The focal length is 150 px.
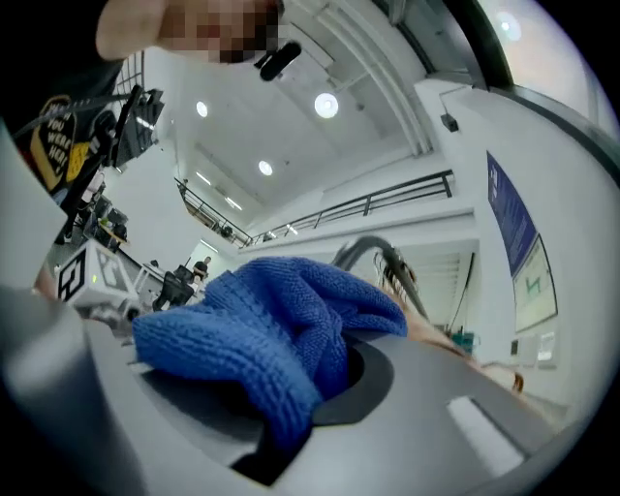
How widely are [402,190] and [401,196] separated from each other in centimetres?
13.7

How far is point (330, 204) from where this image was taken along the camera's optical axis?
352.8 centimetres

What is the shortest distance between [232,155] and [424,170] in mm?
5535

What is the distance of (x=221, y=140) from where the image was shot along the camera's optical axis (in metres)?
3.858

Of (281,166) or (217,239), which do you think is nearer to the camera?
(281,166)

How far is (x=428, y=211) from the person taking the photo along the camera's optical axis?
4.125 feet

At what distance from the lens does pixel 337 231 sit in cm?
220.3

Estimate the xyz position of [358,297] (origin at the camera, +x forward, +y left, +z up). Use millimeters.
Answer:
(89, -32, -34)

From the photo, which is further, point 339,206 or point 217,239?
point 217,239

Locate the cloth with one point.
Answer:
(276, 339)

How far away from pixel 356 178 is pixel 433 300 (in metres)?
3.269

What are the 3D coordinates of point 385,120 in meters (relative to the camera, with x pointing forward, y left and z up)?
(2.730, -1.878, 3.119)

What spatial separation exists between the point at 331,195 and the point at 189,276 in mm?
3644

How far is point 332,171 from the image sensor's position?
4.039m

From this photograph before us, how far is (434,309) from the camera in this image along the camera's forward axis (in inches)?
83.38

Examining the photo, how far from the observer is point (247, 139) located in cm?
375.0

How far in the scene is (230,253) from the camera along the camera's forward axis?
211.42 inches
